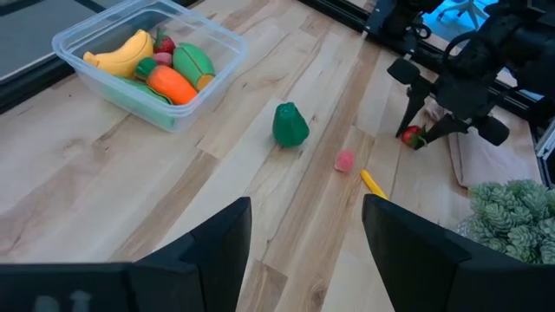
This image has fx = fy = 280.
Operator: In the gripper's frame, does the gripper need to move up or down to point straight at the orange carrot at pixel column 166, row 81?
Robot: Up
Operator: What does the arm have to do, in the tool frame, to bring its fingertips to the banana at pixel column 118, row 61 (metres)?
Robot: Left by 0.212 metres, up by 0.051 metres and forward by 0.269 metres
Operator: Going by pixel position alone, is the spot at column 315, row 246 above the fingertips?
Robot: No
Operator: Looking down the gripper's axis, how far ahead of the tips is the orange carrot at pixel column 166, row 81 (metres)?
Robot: 0.265 metres
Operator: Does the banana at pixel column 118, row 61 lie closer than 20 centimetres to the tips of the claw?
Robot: No
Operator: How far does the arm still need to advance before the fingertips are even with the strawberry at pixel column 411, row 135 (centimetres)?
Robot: 34.2 centimetres
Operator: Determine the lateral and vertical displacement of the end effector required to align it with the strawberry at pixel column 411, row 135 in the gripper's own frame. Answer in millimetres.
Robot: Right by 201 millimetres and down by 63 millimetres
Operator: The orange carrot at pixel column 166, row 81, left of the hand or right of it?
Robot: Left
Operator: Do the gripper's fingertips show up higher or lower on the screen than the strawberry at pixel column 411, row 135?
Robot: Lower
